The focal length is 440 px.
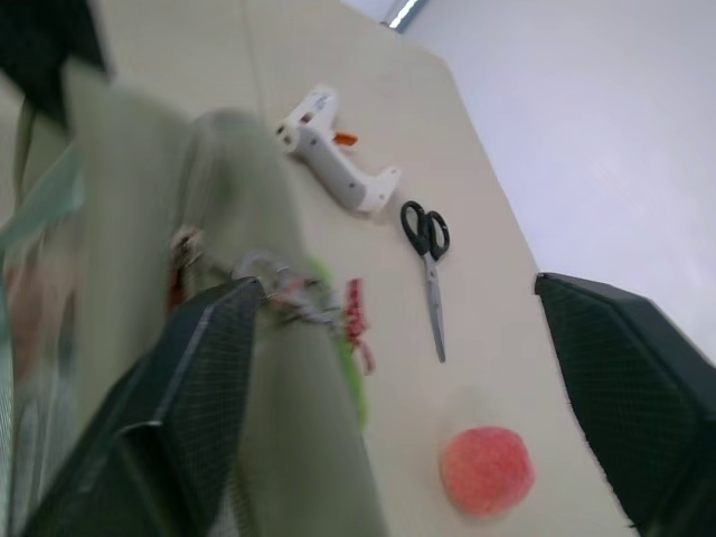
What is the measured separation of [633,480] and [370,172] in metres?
0.43

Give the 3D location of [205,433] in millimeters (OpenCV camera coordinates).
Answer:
(-23, 25, 67)

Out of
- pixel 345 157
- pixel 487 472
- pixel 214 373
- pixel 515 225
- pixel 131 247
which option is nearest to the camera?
pixel 214 373

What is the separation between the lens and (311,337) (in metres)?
0.12

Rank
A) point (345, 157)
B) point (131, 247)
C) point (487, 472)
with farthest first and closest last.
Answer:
point (345, 157) > point (487, 472) > point (131, 247)

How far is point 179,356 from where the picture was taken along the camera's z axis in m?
0.07

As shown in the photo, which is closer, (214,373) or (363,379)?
(214,373)

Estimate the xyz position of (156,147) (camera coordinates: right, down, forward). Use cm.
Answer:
(-5.8, -3.6, 12.8)

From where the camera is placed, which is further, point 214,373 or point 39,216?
point 39,216

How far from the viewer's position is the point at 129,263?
0.11 m

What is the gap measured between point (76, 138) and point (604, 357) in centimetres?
13.8

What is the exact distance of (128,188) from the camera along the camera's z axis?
4.58 inches

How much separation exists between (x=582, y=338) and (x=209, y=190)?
0.11 meters

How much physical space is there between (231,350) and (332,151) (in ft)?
1.18

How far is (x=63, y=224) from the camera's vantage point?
4.99 inches

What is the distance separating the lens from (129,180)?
0.12 m

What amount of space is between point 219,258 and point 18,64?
0.280 ft

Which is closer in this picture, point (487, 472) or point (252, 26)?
point (487, 472)

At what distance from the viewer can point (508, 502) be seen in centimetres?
31.6

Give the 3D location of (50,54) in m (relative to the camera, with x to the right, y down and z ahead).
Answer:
(-0.090, -0.064, 0.129)

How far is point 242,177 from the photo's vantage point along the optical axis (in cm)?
14.1

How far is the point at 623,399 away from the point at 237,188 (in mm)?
115

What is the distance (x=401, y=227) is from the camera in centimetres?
46.0
